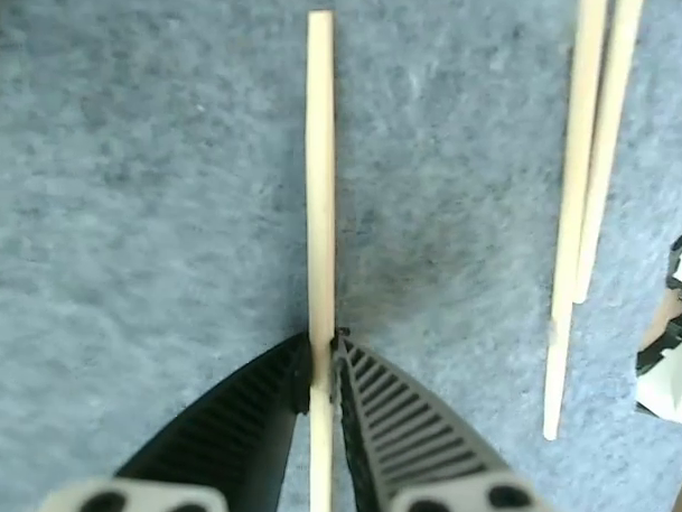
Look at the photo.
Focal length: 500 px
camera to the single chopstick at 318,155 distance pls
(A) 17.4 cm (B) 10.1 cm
(B)
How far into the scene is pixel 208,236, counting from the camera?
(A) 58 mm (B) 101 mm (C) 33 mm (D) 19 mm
(B)
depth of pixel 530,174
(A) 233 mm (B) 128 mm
(B)
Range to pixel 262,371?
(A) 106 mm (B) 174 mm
(A)
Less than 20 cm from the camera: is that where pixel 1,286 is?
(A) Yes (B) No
(A)
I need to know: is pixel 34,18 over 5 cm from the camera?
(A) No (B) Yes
(B)
